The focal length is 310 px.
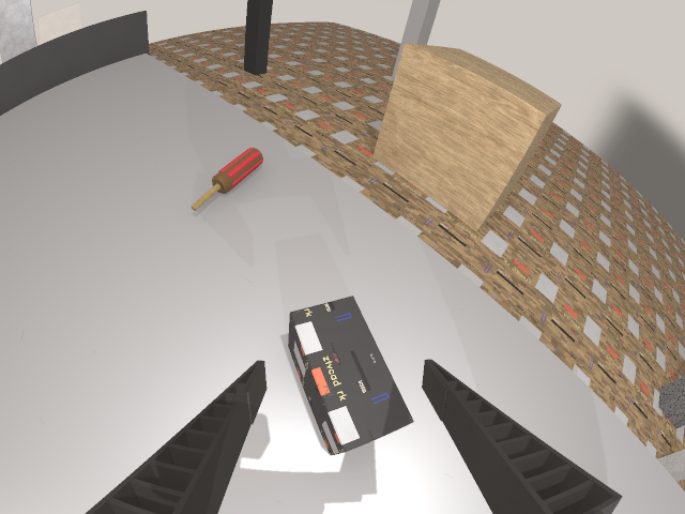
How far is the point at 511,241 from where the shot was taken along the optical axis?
1.326 metres

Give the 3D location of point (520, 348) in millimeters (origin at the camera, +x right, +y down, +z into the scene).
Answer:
(173, 89, 256)

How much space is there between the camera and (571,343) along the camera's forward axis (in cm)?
100.6

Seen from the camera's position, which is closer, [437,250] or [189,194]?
[189,194]

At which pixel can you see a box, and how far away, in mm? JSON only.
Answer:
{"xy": [345, 376], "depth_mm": 162}

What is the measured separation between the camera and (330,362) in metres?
0.165

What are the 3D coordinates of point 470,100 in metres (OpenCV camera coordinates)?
(0.497, -0.609, 1.017)

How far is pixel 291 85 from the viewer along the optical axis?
6.729 feet

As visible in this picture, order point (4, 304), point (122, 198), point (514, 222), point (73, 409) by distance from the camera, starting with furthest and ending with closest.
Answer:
point (514, 222) → point (122, 198) → point (4, 304) → point (73, 409)

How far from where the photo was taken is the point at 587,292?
1.215m

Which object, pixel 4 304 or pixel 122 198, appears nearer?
pixel 4 304

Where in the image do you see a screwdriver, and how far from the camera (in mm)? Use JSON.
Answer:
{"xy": [232, 175], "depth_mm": 305}

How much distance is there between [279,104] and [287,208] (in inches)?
70.19

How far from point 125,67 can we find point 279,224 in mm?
755

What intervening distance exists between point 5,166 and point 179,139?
0.369 meters

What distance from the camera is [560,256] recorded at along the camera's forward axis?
4.411 feet

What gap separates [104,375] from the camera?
174 mm

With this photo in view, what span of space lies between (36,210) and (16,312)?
0.505 feet

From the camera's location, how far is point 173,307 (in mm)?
224
